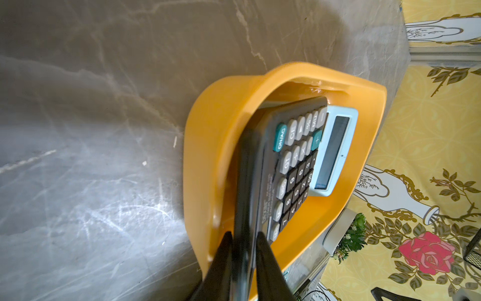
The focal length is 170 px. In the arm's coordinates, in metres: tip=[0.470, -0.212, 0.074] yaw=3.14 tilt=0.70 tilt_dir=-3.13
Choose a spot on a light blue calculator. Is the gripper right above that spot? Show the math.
Light blue calculator: pixel (336, 146)
Going straight down, the gripper lands at: (191, 183)
Error right in the picture: about 0.174 m
Error up in the picture: about -0.008 m, ignoring height (the point only appears above the landing spot because of the viewpoint)
Picture right, in the arm's axes = (cos(yaw), sin(yaw)) = (cos(3.14), sin(3.14)) = (-1.000, 0.002)
Picture up, in the arm's axes = (-sin(yaw), cos(yaw)) = (-0.002, -1.000)
Move = error right * picture right + error up * picture up = 0.174 * (-1.000, 0.002) + (-0.008) * (-0.002, -1.000) = (-0.174, 0.008) m
Target = tip + move = (0.470, -0.212) + (-0.174, 0.008) = (0.296, -0.204) m
Length of the move = sqrt((-0.174)^2 + 0.008^2) = 0.174 m
Lined up (within 0.02 m)? 0.174 >= 0.02, so no
